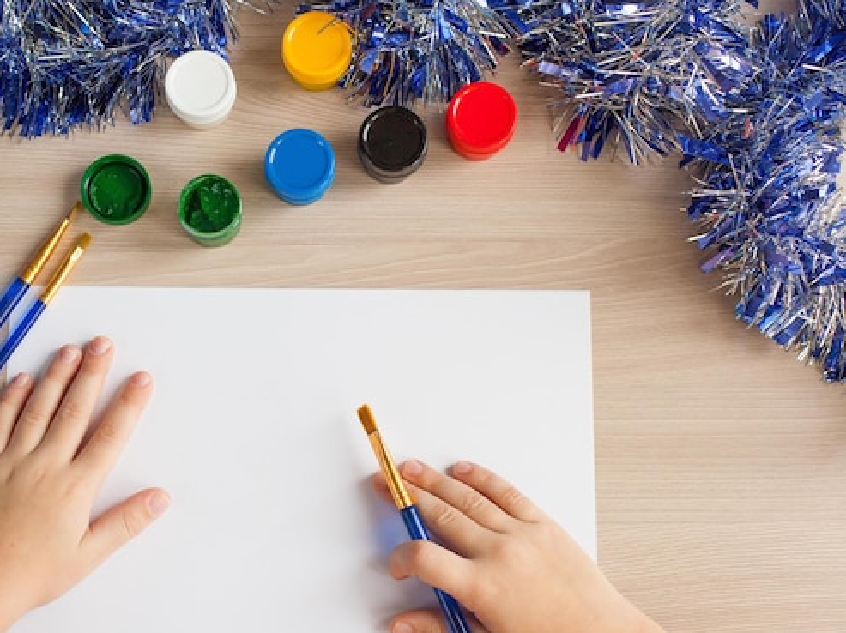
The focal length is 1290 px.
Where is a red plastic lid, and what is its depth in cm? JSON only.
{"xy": [481, 119], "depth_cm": 63.7}
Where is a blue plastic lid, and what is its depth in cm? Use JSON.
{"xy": [299, 165], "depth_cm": 63.7}
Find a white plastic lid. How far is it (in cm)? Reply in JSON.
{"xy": [199, 88], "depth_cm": 63.6}
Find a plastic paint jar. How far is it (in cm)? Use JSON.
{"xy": [316, 50], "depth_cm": 63.9}
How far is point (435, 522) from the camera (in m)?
0.619
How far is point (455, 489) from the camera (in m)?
0.624
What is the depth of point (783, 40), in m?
0.632
